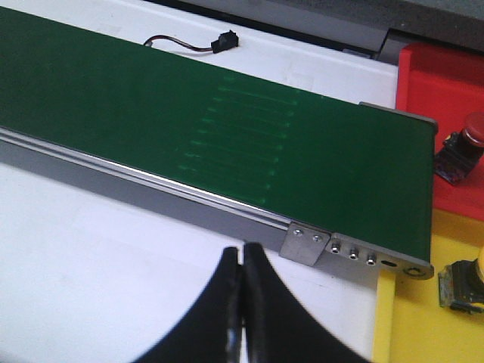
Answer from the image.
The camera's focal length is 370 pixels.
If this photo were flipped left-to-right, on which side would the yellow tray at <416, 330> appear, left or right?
Left.
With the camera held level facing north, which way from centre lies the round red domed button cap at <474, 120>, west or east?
East.
